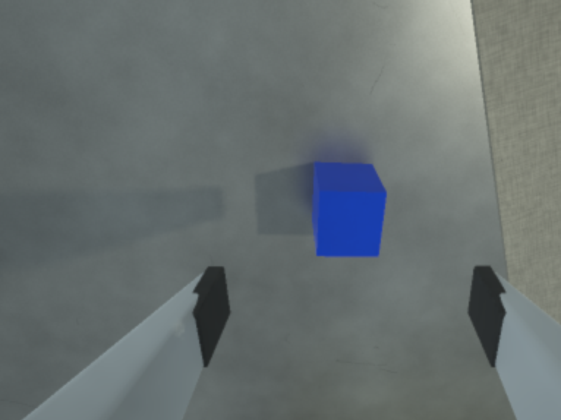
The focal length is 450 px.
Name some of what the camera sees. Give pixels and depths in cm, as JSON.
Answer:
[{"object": "block", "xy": [347, 210], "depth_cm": 20.3}]

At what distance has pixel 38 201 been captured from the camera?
0.248 meters

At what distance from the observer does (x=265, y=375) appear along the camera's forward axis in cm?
29.9

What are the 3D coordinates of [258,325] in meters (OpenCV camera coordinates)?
(-0.013, 0.074, 0.281)

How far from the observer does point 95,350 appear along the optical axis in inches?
11.40

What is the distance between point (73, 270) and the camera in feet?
0.870

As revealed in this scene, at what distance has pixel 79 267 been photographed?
26.4 cm

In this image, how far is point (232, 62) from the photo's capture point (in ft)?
0.714

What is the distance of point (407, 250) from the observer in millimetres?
257

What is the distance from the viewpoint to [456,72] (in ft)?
0.708

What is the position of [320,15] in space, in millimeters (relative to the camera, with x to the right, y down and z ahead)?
(19, -86, 208)
